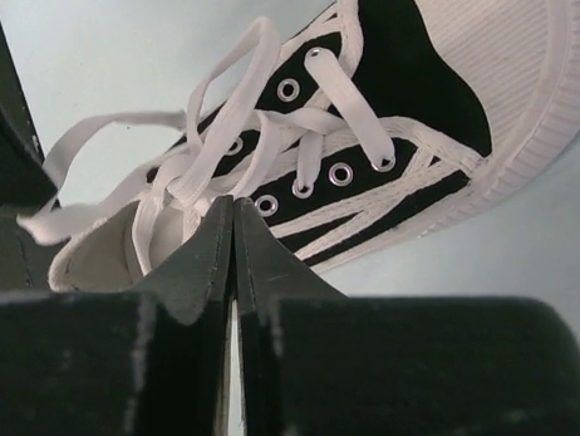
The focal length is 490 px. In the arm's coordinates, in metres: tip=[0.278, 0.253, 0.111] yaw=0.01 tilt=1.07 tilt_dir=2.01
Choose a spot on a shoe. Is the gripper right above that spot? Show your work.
Shoe: pixel (435, 89)
Where the gripper would land: (294, 198)
Offset right in the image ≈ 0.044 m
Offset up in the image ≈ 0.038 m
Image right, in the arm's axes = (cos(yaw), sin(yaw)) = (cos(0.01), sin(0.01)) = (1.000, 0.010)
Image up, in the arm's axes = (-sin(yaw), cos(yaw)) = (-0.010, 1.000)
Move = offset right × image right + offset up × image up = 0.044 × (1.000, 0.010) + 0.038 × (-0.010, 1.000) = (0.044, 0.038) m
Goal = tip + move = (0.278, 0.253) + (0.044, 0.038) = (0.322, 0.291) m
Distance to move = √(0.044² + 0.038²) = 0.058 m
Lined up (within 0.02 m)? 0.058 ≥ 0.02, so no
